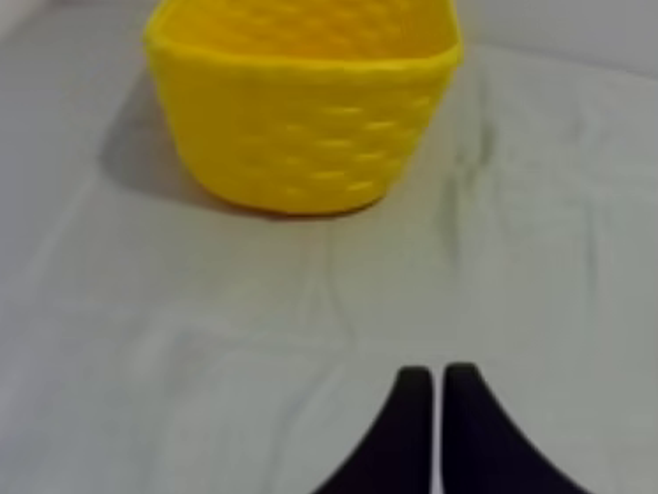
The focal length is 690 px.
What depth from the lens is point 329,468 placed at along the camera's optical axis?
0.309 m

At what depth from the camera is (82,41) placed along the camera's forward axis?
65.9 centimetres

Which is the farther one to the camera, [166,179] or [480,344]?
[166,179]

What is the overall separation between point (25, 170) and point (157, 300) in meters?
0.188

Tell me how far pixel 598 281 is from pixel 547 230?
56mm

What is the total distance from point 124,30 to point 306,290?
16.82 inches

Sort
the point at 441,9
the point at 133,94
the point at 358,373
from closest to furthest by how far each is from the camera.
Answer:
the point at 358,373, the point at 441,9, the point at 133,94

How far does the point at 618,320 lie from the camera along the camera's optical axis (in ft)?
1.262

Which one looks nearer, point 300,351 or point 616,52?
point 300,351

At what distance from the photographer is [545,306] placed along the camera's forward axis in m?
0.395

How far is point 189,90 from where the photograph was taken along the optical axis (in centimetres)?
39.1

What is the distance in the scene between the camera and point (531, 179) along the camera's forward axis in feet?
1.637

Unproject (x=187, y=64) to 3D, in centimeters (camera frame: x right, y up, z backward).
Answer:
(-8.2, 10.3, -37.5)

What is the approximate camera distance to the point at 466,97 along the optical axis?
597mm

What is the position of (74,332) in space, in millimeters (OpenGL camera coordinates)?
(-147, -47, -371)

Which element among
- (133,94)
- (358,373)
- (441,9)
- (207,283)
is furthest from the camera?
(133,94)

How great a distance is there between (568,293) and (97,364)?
28.1 centimetres

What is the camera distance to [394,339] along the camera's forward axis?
0.374 meters

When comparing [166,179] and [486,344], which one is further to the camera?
[166,179]

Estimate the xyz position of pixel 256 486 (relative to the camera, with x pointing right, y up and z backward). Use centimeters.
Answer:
(-3.5, -10.9, -30.1)

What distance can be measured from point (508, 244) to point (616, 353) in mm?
108

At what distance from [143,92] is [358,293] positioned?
30.1cm

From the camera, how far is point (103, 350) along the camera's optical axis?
1.189 feet
